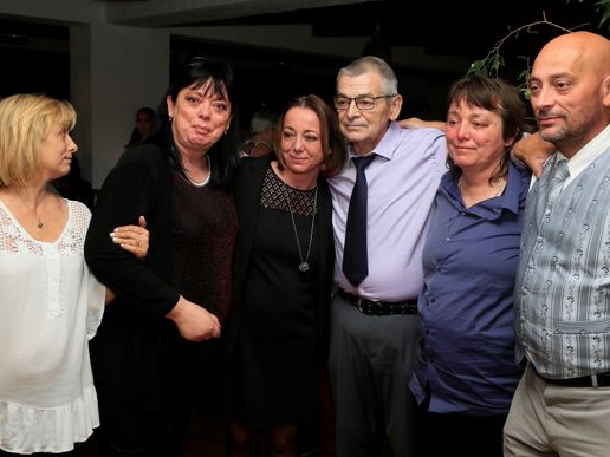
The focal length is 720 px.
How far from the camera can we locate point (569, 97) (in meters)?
1.78

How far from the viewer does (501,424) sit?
2200 mm

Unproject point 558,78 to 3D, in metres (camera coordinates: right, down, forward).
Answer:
(0.62, -0.37, 1.78)

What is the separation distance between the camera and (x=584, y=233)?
5.70 ft

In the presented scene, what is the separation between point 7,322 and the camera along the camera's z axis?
1.85 m

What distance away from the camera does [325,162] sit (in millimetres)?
2451

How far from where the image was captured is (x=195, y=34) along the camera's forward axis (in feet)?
26.4

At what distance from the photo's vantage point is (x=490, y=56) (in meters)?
2.62

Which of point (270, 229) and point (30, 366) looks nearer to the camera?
point (30, 366)

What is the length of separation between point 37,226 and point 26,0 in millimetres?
5645

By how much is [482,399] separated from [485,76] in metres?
1.04

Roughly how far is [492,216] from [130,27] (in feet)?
20.2

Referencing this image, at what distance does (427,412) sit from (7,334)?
130 centimetres

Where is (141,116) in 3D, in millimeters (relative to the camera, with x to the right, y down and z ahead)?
(-1627, -1116, 7182)

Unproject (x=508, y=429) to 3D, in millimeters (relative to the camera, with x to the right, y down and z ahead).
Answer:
(566, 558, 2000)

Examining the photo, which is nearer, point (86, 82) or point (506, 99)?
point (506, 99)

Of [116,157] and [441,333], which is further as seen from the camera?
[116,157]

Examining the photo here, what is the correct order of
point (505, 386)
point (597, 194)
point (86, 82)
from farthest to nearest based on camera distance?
point (86, 82) > point (505, 386) > point (597, 194)

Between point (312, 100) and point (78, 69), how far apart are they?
18.7ft

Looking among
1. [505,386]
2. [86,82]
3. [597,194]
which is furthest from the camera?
[86,82]

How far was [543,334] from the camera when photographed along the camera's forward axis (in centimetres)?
182

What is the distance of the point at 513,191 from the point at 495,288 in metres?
0.30

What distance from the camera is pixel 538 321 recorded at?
1831 mm
